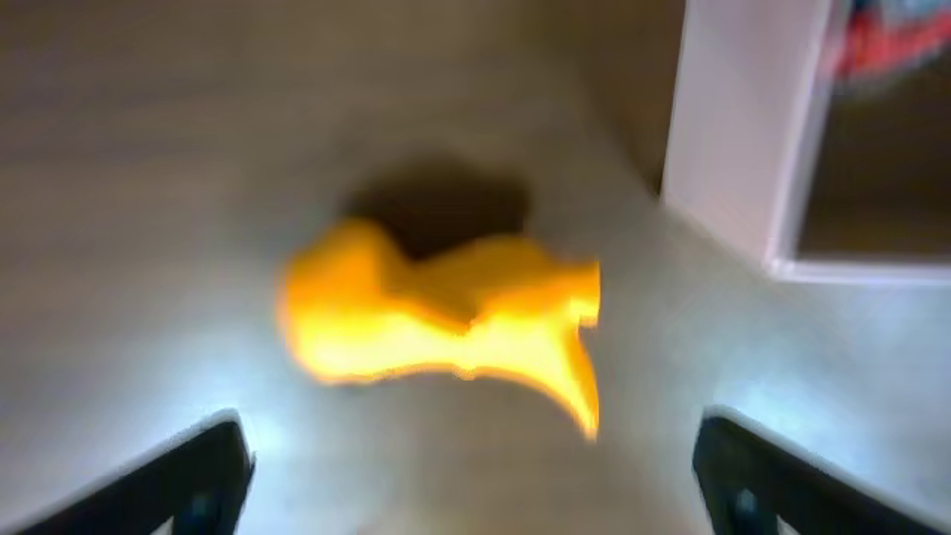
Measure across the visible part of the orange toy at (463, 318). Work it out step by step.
Physical size ≈ 12.7 cm
Edges: (285, 280), (580, 343)
Apparent size = √((580 − 285)² + (343 − 280)²) = 302 px
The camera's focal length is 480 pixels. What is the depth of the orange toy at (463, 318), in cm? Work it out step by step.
Distance = focal length × physical size ÷ apparent size = 480 × 12.7 ÷ 302 = 20.2 cm
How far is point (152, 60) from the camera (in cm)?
22.1
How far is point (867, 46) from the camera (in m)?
0.200
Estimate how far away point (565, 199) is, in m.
0.232
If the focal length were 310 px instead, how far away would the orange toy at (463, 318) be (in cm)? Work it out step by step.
Distance = focal length × physical size ÷ apparent size = 310 × 12.7 ÷ 302 = 13.0 cm
